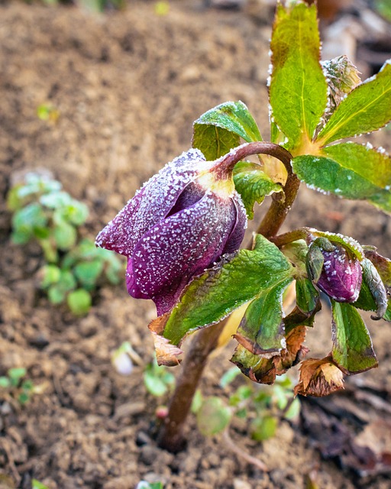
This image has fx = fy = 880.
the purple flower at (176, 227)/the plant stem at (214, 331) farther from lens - the plant stem
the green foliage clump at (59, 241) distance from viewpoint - 46 cm
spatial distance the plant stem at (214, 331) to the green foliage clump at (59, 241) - 16 cm
